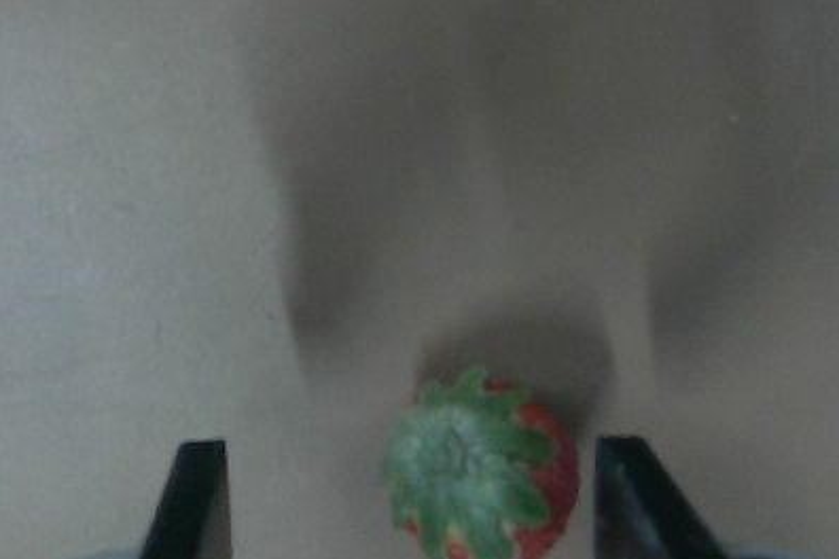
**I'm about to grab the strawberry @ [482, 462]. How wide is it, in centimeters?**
I'd estimate 3.1 cm.

